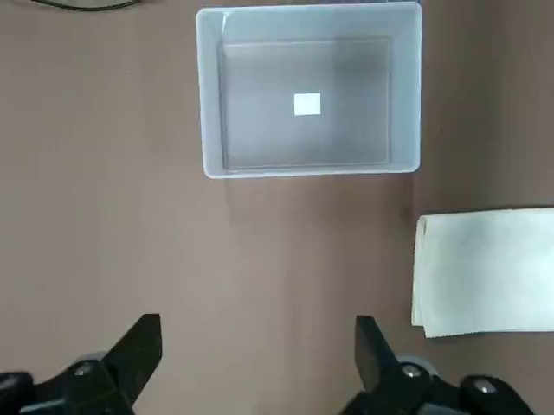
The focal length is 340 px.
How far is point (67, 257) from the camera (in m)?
0.618
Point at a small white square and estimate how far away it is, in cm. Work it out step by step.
Location: (306, 103)
Edge pixels: (294, 104), (319, 104)
Apparent size = 319 - 294 = 25 px
Actual size ≈ 4.4 cm
Depth = focal length * actual size / apparent size = 340 * 4.4 / 25 = 59.8 cm
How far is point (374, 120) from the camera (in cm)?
59.1
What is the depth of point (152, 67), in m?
0.578
